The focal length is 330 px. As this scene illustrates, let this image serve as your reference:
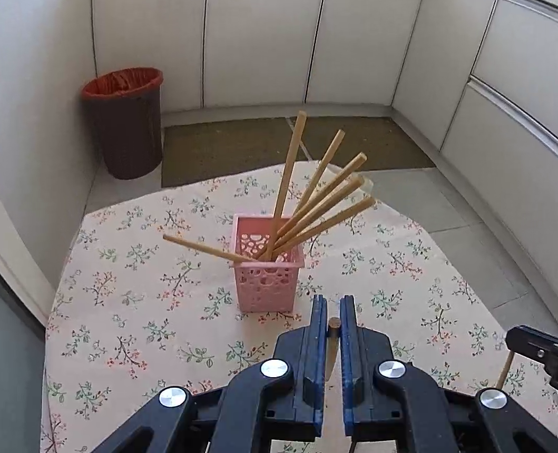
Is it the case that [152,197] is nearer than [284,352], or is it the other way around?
[284,352]

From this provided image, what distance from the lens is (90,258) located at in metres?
0.434

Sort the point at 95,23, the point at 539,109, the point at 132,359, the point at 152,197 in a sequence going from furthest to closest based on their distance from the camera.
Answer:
the point at 95,23, the point at 539,109, the point at 152,197, the point at 132,359

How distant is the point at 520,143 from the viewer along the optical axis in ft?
2.295

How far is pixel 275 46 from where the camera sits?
3.411 feet

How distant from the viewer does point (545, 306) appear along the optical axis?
69.4 centimetres

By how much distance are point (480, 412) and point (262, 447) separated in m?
0.049

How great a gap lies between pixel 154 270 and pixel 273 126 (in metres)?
0.945

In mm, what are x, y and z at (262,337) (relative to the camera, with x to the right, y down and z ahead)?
(-23, 133, 375)

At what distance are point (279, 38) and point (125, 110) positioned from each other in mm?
586

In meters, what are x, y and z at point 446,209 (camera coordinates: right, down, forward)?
(0.551, -0.058, 0.974)

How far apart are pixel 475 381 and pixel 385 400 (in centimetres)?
37.3

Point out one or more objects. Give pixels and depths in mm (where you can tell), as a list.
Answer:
- wooden chopstick (332, 351)
- pink perforated holder (264, 269): 340 mm
- floral tablecloth (135, 303): 394 mm
- red liner (123, 85): 926 mm

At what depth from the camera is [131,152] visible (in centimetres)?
91.6

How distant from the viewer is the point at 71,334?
0.349 meters

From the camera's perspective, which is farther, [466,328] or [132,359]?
[466,328]

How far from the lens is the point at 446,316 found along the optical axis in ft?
1.305

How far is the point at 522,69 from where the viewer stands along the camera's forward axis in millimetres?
629
